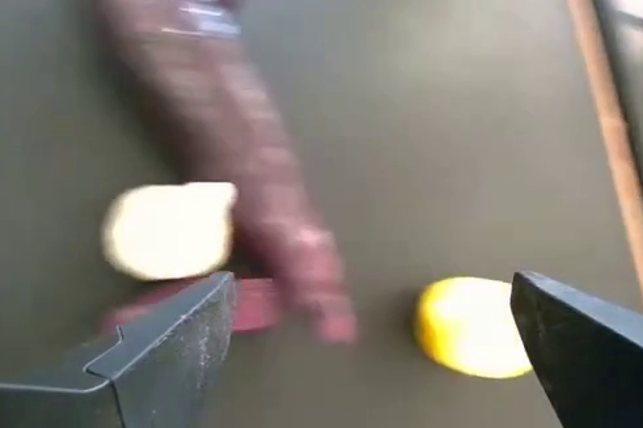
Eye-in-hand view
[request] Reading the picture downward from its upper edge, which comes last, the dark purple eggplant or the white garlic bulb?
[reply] the white garlic bulb
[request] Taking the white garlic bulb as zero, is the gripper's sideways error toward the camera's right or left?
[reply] right
